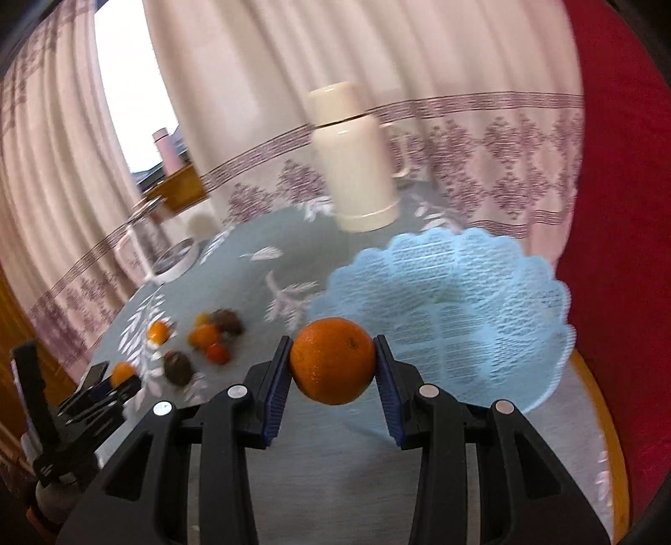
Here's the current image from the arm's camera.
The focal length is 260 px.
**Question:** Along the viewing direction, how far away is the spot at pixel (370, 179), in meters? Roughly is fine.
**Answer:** 0.38 m

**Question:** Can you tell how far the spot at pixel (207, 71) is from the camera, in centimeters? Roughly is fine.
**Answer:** 44 cm

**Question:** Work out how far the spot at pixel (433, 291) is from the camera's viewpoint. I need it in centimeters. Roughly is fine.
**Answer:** 26 cm

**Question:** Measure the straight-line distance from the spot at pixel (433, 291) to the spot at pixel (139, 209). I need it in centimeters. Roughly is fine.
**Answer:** 62 cm

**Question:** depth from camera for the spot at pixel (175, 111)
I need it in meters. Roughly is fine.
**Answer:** 0.46 m

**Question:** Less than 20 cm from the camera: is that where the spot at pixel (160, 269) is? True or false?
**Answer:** False

